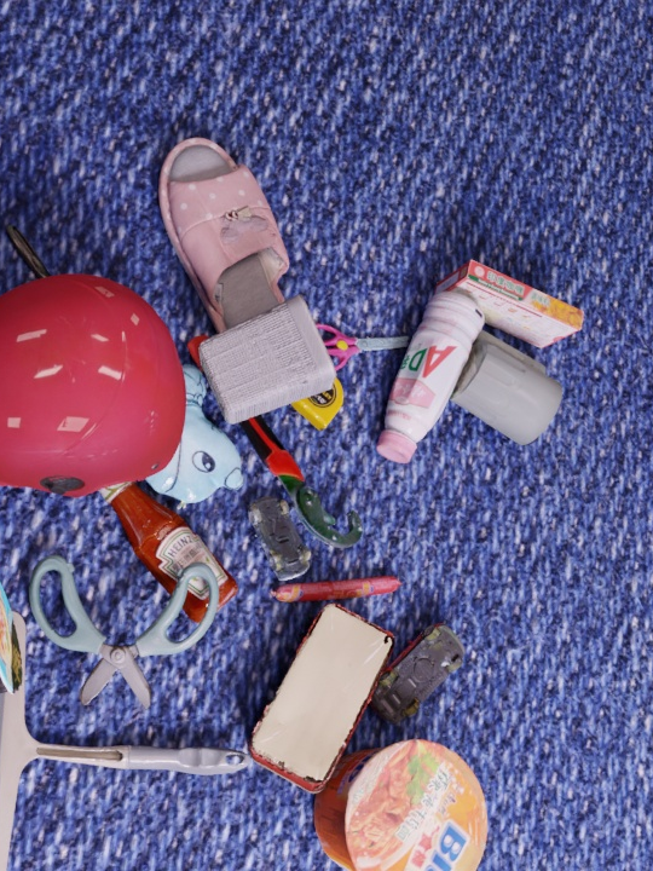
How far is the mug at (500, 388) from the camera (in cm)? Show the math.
Edges: (463, 368), (553, 419)
Real size ≈ 11.8 cm
Size in the image = √((553 − 463)² + (419 − 368)²) = 103 px
Focal length ≈ 1110 px
Distance = focal length × real size ÷ size in the image = 1110 × 11.8 ÷ 103 = 127.2 cm
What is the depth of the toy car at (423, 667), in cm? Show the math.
Edges: (456, 634), (378, 714)
Real size ≈ 11.6 cm
Size in the image = √((456 − 378)² + (714 − 634)²) = 112 px
Distance = focal length × real size ÷ size in the image = 1110 × 11.6 ÷ 112 = 115.0 cm
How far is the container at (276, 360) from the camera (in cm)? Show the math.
Edges: (211, 388), (321, 337)
Real size ≈ 12.1 cm
Size in the image = √((321 − 211)² + (388 − 337)²) = 121 px
Distance = focal length × real size ÷ size in the image = 1110 × 12.1 ÷ 121 = 111.0 cm
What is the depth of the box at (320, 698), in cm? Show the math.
Edges: (364, 618), (279, 775)
Real size ≈ 17.4 cm
Size in the image = √((364 − 279)² + (775 − 618)²) = 179 px
Distance = focal length × real size ÷ size in the image = 1110 × 17.4 ÷ 179 = 107.9 cm
